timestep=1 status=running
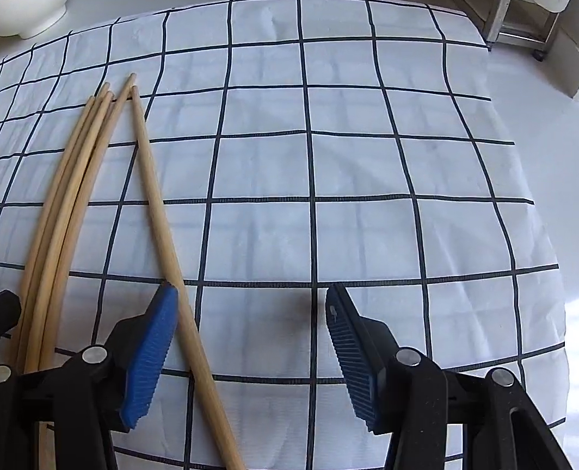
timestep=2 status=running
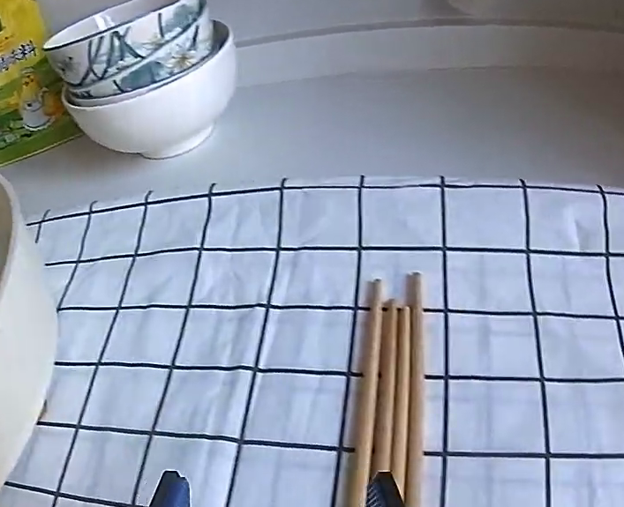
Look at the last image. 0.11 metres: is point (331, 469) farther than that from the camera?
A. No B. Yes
B. Yes
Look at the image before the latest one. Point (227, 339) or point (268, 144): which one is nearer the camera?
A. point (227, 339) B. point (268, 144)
A. point (227, 339)
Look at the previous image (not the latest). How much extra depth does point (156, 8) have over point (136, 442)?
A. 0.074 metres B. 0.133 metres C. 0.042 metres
B. 0.133 metres
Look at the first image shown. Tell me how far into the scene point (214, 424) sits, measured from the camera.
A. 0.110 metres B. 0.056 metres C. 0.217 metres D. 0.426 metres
A. 0.110 metres
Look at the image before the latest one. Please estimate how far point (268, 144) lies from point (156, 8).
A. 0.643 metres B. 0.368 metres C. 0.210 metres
C. 0.210 metres
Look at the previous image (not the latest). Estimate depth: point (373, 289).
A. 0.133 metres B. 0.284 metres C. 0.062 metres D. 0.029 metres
A. 0.133 metres
